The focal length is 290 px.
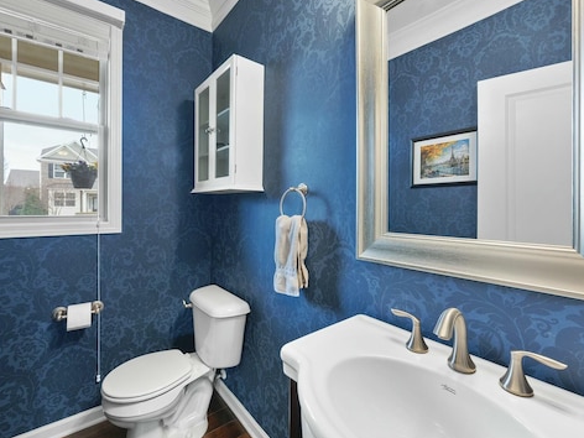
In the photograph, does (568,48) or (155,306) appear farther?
(155,306)

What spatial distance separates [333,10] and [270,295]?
123 cm

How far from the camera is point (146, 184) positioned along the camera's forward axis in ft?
5.45

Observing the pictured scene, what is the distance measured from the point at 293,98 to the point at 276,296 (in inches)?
35.7

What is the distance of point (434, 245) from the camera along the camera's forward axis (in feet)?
2.66

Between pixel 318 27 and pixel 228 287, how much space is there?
143 centimetres

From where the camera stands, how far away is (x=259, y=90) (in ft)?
4.58

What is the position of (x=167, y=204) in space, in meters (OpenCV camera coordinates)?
(-0.78, -0.09, 1.74)

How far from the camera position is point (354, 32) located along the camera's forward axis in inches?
38.3

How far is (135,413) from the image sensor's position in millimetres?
1225

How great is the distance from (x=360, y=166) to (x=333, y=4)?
0.63 meters

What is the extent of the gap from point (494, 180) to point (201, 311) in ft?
4.79

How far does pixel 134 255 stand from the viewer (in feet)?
5.37

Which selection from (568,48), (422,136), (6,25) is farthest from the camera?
(6,25)

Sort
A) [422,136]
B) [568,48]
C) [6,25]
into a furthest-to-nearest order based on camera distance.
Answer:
[6,25]
[422,136]
[568,48]

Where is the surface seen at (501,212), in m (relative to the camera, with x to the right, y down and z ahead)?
(0.50, -0.02, 0.72)

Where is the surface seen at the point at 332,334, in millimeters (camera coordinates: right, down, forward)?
(112, 331, 854)

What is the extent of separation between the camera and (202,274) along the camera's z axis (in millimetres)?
1911

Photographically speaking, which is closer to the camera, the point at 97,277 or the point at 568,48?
the point at 568,48

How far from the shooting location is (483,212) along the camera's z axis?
0.74 metres

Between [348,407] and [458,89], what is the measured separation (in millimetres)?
850

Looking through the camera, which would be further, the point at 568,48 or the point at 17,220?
the point at 17,220

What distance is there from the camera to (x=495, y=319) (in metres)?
0.72
